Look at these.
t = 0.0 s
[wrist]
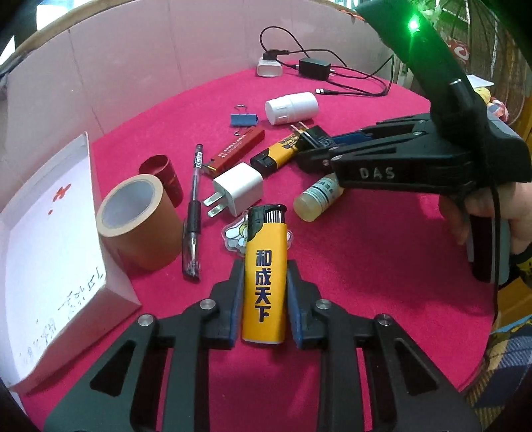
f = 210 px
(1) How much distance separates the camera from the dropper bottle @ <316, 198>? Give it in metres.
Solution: 0.138 m
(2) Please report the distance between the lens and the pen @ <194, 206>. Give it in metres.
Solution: 0.152 m
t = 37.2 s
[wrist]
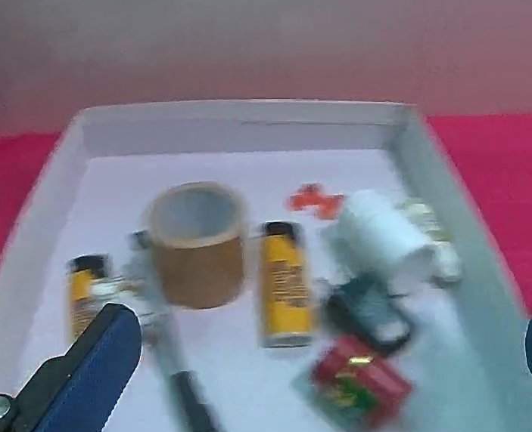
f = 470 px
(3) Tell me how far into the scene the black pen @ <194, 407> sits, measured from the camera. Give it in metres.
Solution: 0.191 m
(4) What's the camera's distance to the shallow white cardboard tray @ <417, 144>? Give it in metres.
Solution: 0.315 m
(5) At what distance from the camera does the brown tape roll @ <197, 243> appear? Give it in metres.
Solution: 0.216 m
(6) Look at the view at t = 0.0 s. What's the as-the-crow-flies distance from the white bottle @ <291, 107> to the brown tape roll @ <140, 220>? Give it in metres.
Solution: 0.199 m
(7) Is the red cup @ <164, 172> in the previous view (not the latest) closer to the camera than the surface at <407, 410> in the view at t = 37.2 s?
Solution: yes
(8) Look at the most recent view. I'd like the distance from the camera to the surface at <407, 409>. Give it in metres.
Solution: 0.199 m
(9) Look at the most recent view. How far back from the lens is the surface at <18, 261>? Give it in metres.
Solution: 0.229 m
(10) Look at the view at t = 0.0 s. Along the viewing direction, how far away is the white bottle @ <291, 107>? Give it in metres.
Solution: 0.212 m
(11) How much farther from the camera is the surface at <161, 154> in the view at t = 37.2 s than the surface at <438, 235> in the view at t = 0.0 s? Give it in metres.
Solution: 0.217 m
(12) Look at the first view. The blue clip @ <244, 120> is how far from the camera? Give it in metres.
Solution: 0.228 m
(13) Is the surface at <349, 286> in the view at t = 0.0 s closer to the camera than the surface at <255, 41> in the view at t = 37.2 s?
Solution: yes
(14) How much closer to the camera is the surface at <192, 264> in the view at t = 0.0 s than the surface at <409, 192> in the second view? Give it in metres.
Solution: 0.193 m
